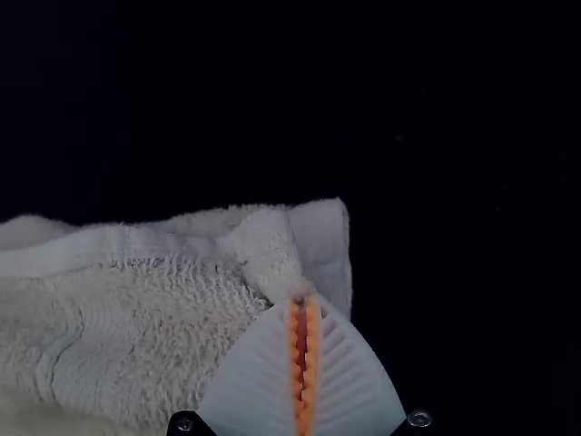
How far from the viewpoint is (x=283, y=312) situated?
0.385ft

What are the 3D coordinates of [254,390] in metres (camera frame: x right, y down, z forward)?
(-0.009, 0.035, 0.103)

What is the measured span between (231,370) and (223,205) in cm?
10.3

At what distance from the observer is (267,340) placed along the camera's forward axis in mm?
112

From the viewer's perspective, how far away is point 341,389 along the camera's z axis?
0.10m

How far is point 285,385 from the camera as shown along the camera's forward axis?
10.4 centimetres

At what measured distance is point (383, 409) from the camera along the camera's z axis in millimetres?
99

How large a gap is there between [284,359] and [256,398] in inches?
0.46

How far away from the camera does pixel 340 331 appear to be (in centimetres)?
11.2

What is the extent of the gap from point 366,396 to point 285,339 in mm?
23

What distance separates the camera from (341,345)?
11.0cm

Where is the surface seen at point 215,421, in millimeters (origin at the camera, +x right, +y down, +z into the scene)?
(-17, 41, 98)

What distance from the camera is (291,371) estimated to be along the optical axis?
0.11 meters

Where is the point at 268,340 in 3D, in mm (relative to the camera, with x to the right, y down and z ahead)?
(-7, 26, 112)

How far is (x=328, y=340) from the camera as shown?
0.364 feet

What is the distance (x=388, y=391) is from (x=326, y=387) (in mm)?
14
